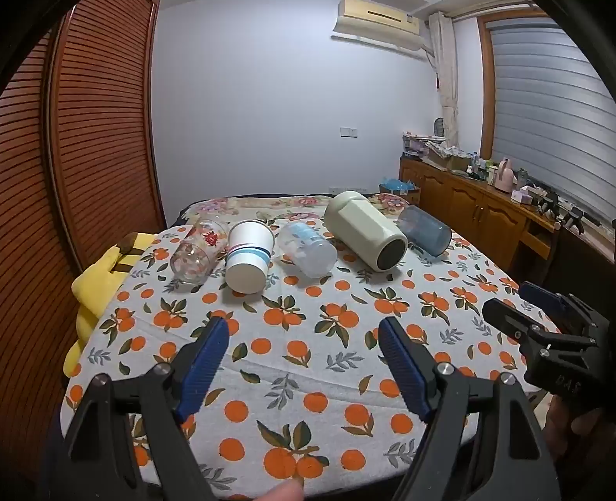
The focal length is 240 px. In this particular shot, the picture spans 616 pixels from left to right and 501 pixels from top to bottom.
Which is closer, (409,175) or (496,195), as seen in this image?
(496,195)

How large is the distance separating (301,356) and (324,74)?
2.296m

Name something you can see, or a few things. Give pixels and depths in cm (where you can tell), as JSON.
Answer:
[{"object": "smoky blue cup", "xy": [424, 231], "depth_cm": 39.4}, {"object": "large cream cup", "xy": [365, 232], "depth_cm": 33.6}, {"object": "louvred wooden wardrobe", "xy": [93, 134]}, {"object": "cluttered wooden sideboard", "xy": [482, 208], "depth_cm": 128.6}, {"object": "table", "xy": [291, 372], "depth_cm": 20.1}, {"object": "yellow plush", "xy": [99, 286]}]

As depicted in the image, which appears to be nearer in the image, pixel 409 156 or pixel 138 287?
pixel 138 287

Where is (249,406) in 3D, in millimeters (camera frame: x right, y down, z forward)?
(-50, 131, 166)

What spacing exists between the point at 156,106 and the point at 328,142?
1.708 meters

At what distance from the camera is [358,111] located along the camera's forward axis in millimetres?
1969

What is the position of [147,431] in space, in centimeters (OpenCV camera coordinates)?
(-4.2, 4.7, 3.8)

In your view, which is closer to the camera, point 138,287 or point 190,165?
point 138,287

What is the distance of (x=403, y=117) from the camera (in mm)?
2036

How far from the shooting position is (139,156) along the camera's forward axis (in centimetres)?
89.6

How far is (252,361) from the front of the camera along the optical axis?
0.686 ft

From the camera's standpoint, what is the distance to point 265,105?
1825 millimetres

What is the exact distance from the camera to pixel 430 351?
221mm

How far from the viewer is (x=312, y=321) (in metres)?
0.261

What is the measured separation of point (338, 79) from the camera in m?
1.788

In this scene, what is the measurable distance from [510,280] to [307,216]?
1.028 metres

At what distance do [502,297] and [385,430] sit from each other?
0.306m
